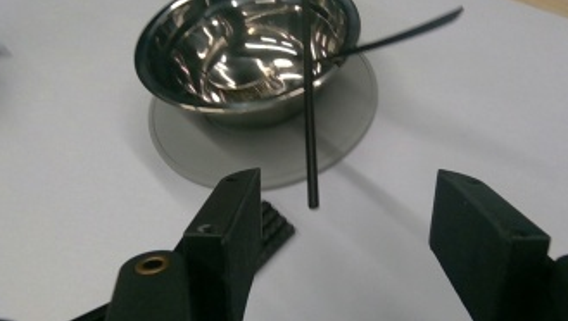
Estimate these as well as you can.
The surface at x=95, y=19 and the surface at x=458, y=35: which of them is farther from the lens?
the surface at x=95, y=19
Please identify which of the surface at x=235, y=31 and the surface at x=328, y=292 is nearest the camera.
the surface at x=328, y=292
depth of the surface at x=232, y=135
0.247m
